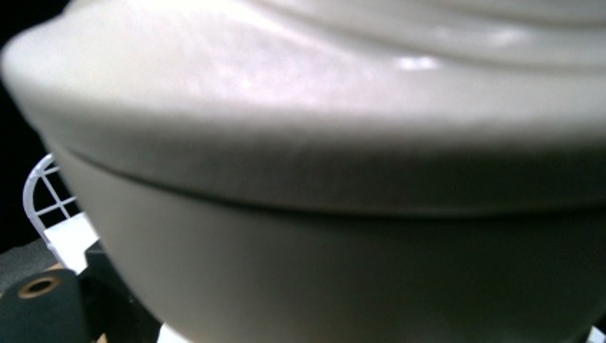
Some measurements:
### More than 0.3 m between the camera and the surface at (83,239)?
No

